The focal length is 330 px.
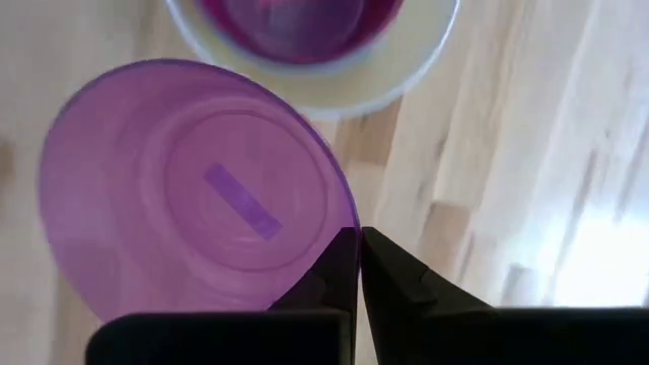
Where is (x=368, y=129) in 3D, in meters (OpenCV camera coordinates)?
(0.030, -0.041, 0.245)

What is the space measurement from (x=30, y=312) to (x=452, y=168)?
0.328 meters

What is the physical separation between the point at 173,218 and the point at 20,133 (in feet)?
0.513

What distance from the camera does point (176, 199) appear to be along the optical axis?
0.135 metres

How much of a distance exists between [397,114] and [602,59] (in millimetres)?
182

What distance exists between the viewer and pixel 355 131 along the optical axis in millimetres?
243

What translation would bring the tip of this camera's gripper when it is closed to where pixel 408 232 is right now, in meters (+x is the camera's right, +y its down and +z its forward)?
(0.055, 0.021, 0.158)

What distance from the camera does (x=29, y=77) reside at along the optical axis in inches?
7.95

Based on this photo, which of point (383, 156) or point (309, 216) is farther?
point (383, 156)

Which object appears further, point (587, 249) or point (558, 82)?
point (587, 249)

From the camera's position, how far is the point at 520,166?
0.273 metres

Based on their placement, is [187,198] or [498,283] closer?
[187,198]

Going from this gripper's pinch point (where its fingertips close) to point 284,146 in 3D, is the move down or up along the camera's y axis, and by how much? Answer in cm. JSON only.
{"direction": "up", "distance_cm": 3.3}

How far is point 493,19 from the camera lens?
9.63 inches

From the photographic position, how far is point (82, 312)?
0.235 m

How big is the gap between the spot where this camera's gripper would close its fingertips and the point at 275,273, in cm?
4.3

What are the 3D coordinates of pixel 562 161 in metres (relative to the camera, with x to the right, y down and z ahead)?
(0.201, -0.019, 0.279)

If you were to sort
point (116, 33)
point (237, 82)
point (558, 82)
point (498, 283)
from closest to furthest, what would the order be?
1. point (237, 82)
2. point (116, 33)
3. point (558, 82)
4. point (498, 283)

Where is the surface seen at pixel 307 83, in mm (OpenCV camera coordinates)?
(-11, -55, 179)

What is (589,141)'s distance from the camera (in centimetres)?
28.0

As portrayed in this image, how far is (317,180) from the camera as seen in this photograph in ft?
0.411

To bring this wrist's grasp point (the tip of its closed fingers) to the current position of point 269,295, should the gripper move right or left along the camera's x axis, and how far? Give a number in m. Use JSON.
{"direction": "left", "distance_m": 0.034}

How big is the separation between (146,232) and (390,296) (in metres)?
0.108

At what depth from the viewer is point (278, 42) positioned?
191mm

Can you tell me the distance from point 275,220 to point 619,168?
0.324 metres

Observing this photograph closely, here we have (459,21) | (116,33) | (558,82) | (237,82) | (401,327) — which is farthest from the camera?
(558,82)

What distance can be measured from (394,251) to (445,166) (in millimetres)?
195
